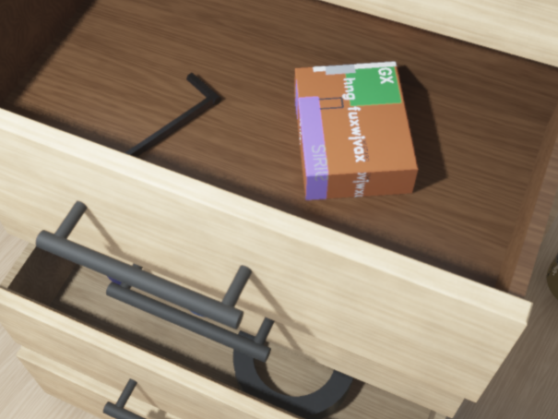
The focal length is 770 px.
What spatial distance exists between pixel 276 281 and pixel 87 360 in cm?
31.0

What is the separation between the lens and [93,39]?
0.607m

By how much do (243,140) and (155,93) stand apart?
8.2 cm

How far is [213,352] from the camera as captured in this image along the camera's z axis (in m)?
0.733

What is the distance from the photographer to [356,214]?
20.38 inches

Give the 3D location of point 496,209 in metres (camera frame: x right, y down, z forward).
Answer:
(0.145, 0.000, 0.519)

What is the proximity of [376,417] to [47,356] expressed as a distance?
31.6 centimetres

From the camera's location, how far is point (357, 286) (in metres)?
0.395

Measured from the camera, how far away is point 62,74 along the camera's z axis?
0.587m

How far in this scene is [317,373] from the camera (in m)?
0.722

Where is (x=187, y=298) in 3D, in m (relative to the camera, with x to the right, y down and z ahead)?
(-0.050, 0.049, 0.419)

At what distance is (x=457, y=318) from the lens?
379 mm

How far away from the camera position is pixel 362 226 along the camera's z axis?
1.682 feet

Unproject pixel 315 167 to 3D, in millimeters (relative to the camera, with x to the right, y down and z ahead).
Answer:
(24, -27, 502)

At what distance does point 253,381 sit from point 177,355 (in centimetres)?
8.5

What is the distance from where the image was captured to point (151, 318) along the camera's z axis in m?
0.751
